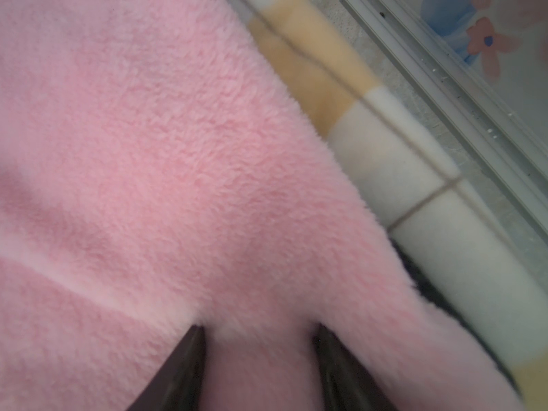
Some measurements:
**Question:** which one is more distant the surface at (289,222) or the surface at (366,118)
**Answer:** the surface at (366,118)

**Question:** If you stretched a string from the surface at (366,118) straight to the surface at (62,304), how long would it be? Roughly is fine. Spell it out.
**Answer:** fourteen centimetres

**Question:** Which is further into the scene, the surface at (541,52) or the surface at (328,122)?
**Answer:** the surface at (541,52)

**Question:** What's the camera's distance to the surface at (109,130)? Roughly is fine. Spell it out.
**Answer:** eight centimetres

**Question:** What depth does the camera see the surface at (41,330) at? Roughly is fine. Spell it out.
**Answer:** eight centimetres

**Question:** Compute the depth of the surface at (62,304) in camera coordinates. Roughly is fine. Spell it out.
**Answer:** nine centimetres

